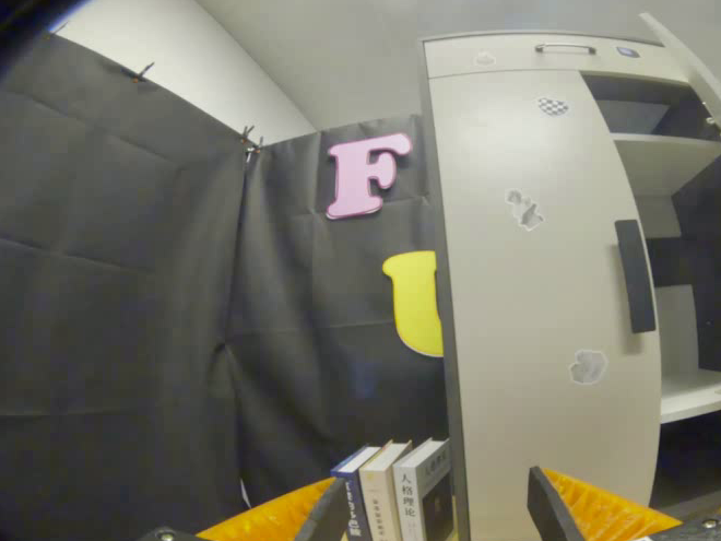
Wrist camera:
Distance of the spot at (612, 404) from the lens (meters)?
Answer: 0.301 m
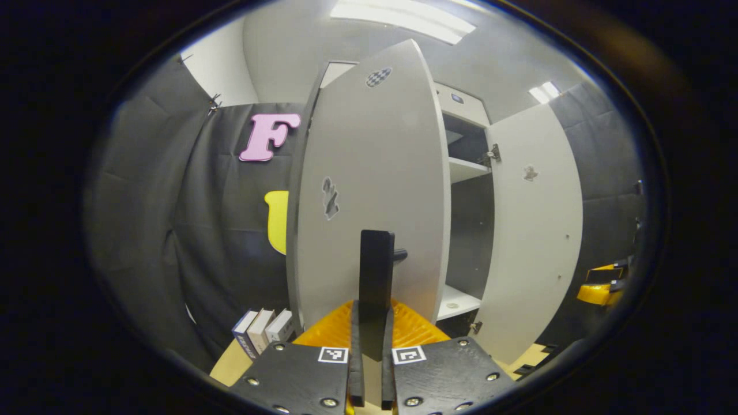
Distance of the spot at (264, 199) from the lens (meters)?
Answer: 0.640 m
